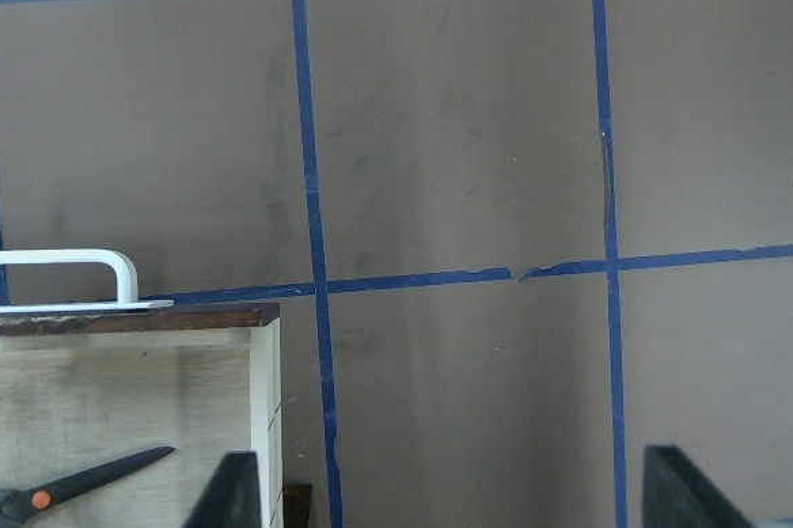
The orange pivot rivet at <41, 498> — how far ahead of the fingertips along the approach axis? ~19.8 cm
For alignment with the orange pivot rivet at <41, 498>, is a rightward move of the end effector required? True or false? false
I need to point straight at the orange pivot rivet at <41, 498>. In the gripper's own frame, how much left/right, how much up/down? left: 22.3 cm, down: 11.8 cm
